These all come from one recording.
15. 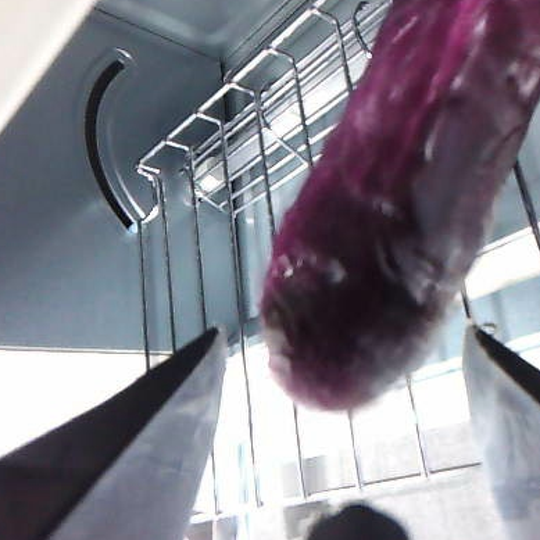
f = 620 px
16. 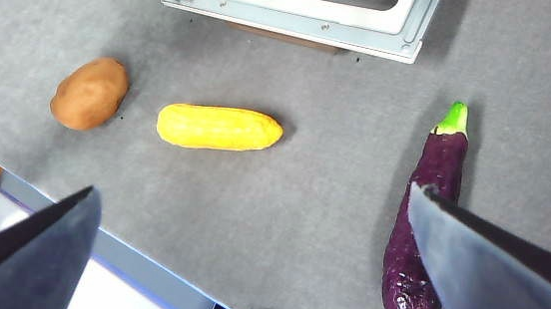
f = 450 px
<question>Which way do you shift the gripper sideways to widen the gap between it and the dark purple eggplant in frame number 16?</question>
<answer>left</answer>
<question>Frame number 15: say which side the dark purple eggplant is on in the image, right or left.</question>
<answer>right</answer>
